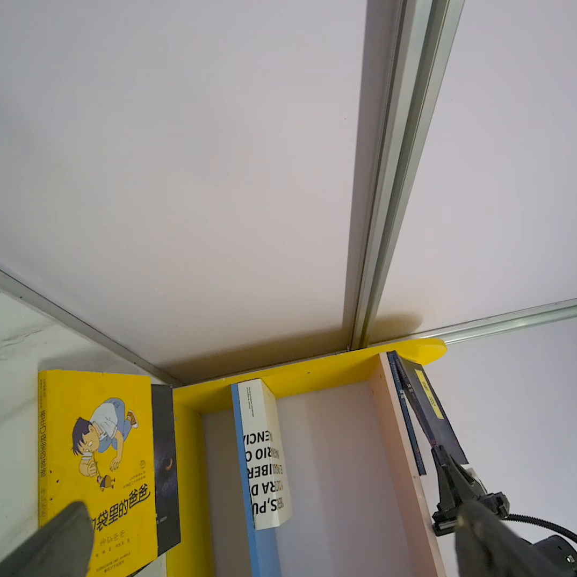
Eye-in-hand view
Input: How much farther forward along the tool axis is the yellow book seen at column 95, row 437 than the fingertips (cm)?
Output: 24.9
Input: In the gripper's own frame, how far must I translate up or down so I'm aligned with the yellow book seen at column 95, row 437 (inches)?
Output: 8.2 down
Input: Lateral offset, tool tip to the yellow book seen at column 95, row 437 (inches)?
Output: 7.9 to the left
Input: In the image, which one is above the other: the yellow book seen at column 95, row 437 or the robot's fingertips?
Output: the yellow book seen at column 95, row 437
